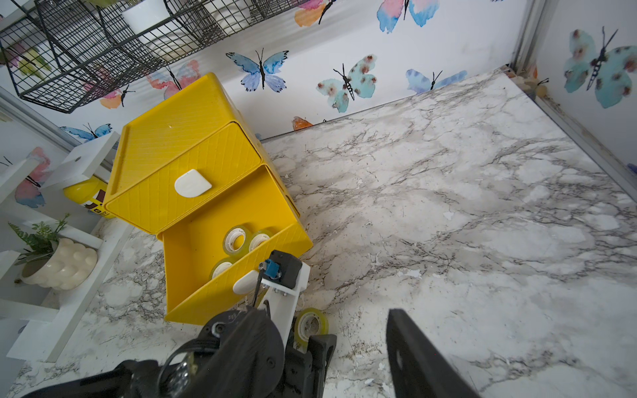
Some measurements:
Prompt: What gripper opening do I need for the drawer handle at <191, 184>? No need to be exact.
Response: 37 millimeters

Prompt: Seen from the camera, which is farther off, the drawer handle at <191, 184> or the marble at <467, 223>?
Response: The marble

